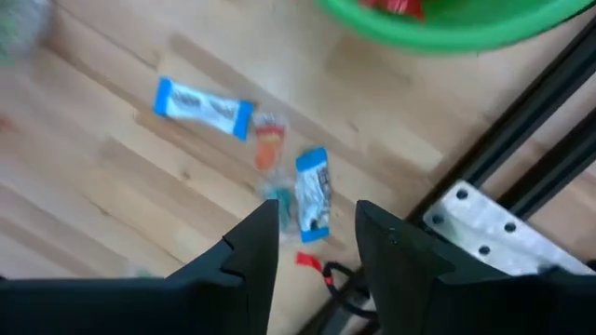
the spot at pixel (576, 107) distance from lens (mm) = 243
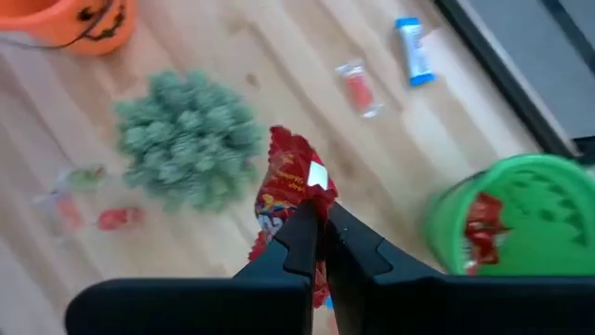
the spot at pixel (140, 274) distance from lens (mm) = 389
